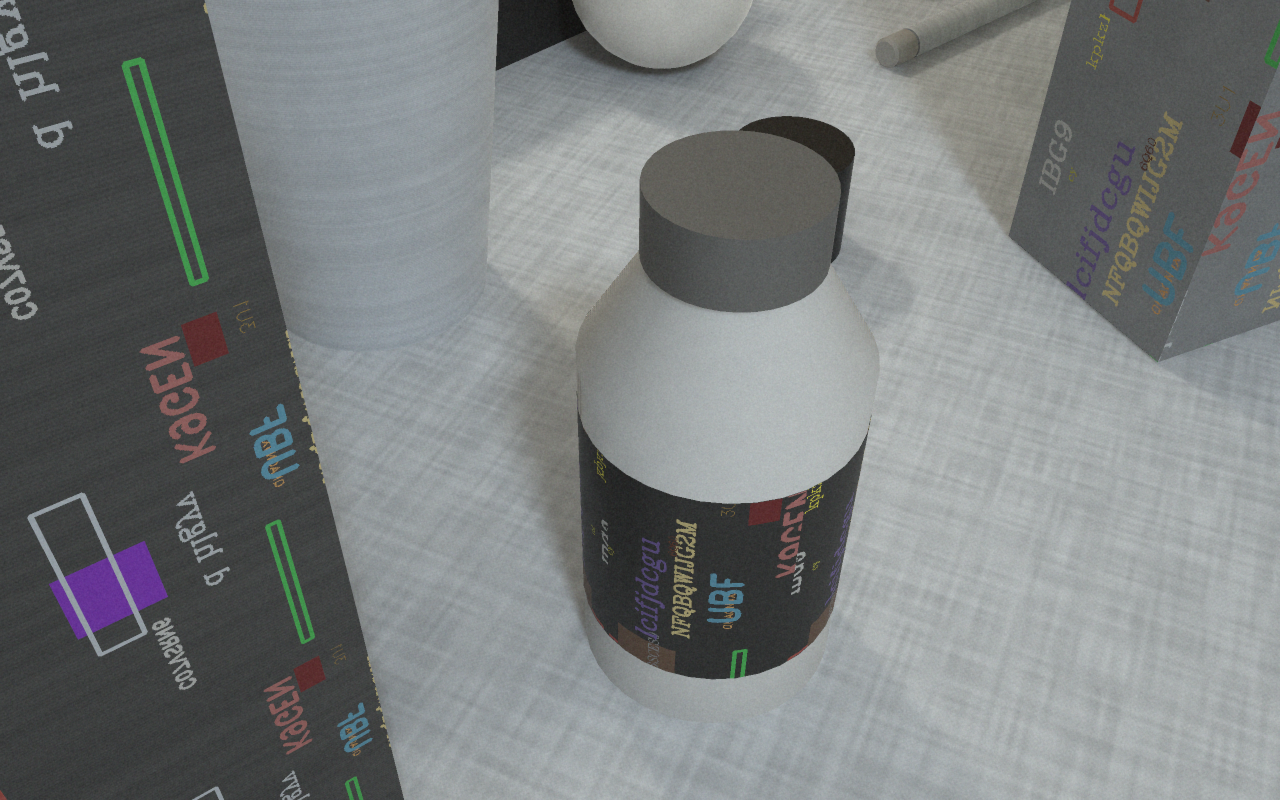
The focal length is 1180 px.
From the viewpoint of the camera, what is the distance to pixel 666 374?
18.0 centimetres

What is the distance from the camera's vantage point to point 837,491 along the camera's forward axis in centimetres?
19.7

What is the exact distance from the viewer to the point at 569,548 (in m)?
0.263

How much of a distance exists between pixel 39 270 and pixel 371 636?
0.146 meters

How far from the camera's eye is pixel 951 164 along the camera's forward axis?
0.382 m

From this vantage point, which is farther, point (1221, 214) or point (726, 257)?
point (1221, 214)

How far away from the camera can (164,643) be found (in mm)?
149

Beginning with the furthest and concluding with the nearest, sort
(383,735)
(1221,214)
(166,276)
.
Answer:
(1221,214) → (383,735) → (166,276)

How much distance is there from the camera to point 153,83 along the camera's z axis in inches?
4.26

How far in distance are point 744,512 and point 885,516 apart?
9.1 cm

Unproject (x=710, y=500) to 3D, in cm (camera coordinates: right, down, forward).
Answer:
(1.1, 1.6, 18.7)

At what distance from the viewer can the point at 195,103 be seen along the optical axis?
0.367ft

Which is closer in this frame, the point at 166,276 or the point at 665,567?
the point at 166,276

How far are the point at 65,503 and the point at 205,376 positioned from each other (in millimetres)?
20

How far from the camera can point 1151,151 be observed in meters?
0.292

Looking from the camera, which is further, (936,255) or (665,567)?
(936,255)

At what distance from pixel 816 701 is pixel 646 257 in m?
0.104

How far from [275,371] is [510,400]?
16.3 cm

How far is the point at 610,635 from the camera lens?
0.743 ft

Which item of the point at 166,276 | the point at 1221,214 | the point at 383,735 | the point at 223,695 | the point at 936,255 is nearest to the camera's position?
the point at 166,276

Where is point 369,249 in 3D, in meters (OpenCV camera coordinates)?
(-0.065, -0.036, 0.285)

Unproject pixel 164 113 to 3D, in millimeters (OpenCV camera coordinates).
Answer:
(-44, -27, 110)

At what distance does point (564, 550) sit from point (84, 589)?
13.5cm
